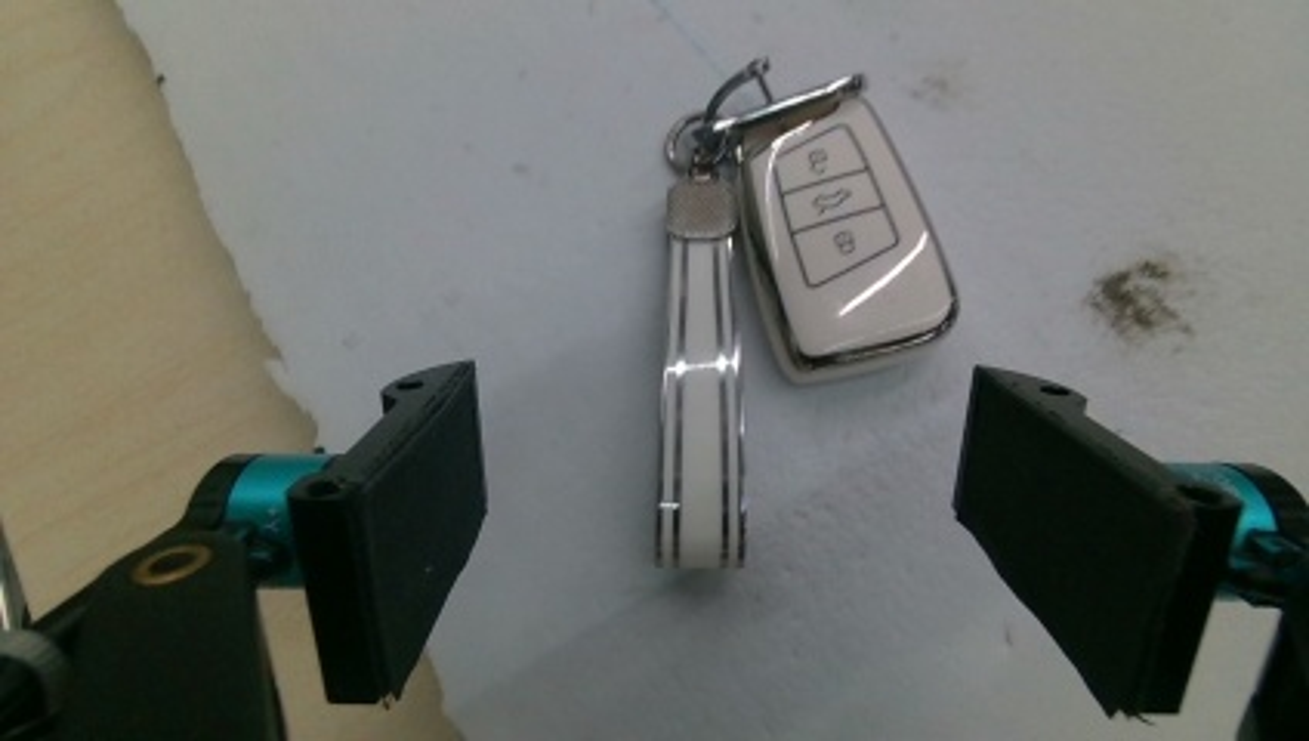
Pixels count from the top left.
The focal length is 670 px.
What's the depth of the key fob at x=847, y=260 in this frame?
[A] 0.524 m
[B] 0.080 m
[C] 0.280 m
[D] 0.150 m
D
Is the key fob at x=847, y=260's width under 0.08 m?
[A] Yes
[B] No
A
